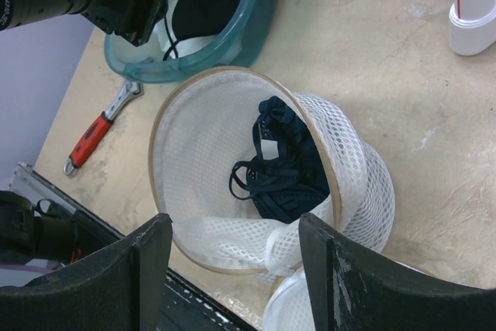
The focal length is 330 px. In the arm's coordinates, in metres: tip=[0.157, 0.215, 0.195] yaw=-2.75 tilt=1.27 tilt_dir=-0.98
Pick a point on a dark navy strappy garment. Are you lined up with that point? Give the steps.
Dark navy strappy garment: pixel (282, 177)
Where the gripper would land if lowered straight down: (348, 256)
Gap right in the picture: about -0.047 m
Gap up in the picture: about 0.076 m
Picture right, in the arm's axes = (cos(yaw), sin(yaw)) = (cos(-2.75), sin(-2.75)) = (-0.924, -0.382)
Picture up, in the arm's axes = (-sin(yaw), cos(yaw)) = (0.382, -0.924)
Move = gap right * picture right + gap up * picture up = -0.047 * (-0.924, -0.382) + 0.076 * (0.382, -0.924) = (0.072, -0.052) m
New position = tip + move = (0.157, 0.215) + (0.072, -0.052) = (0.229, 0.163) m
Distance to move = sqrt(0.072^2 + (-0.052)^2) = 0.089 m
Lined up (within 0.02 m)? 0.089 >= 0.02, so no
